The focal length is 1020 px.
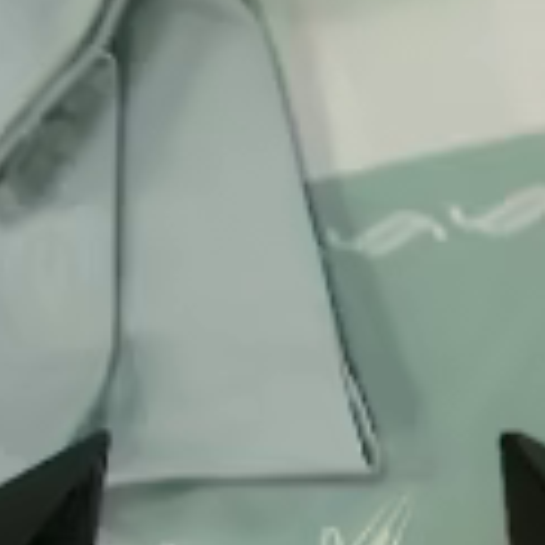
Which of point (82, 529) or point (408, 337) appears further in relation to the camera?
point (408, 337)

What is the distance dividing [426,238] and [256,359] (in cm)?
7.1

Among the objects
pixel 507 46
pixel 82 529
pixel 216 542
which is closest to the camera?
pixel 82 529

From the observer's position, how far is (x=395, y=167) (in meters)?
0.277

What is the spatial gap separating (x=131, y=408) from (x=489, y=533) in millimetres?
127

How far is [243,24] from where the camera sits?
284mm

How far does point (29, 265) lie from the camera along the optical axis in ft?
1.162

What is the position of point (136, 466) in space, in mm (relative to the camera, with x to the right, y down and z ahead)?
(-47, 67, 355)

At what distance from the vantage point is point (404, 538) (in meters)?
0.319

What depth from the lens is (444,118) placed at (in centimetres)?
26.5

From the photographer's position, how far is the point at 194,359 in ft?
1.087

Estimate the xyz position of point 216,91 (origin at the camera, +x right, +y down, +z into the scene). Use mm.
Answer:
(-16, -52, 295)

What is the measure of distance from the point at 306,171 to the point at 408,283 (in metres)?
0.043

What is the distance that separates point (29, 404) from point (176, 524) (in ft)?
0.228

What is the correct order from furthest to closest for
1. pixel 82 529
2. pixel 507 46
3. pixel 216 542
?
pixel 216 542 → pixel 507 46 → pixel 82 529

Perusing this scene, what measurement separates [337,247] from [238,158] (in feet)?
0.128

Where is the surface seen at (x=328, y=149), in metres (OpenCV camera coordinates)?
(0.016, -0.034, 0.285)

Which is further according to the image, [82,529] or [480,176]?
[480,176]

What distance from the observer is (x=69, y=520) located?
17.0 cm

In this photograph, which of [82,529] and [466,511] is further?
[466,511]

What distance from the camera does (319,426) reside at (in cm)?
31.4

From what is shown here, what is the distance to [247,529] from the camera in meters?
0.348
